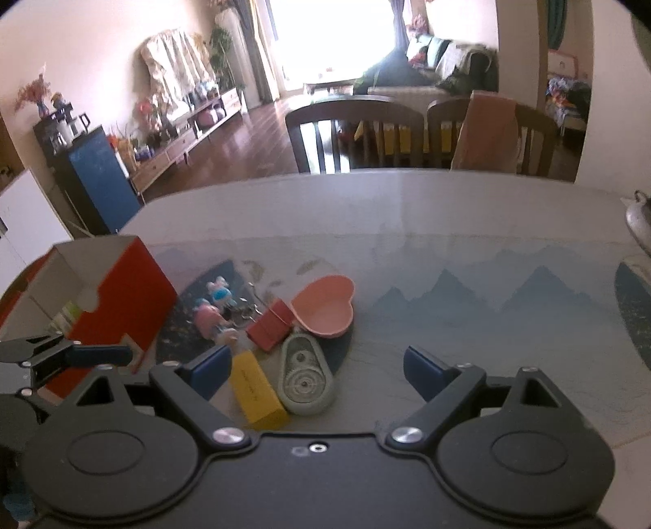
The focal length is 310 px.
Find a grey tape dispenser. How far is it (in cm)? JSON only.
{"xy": [305, 378], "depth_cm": 25.4}
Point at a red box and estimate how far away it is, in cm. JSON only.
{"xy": [121, 301], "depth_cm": 28.4}
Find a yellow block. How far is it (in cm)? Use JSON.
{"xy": [256, 392], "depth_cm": 23.3}
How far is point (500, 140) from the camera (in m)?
0.74
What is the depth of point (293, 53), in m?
3.55
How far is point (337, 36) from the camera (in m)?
3.26
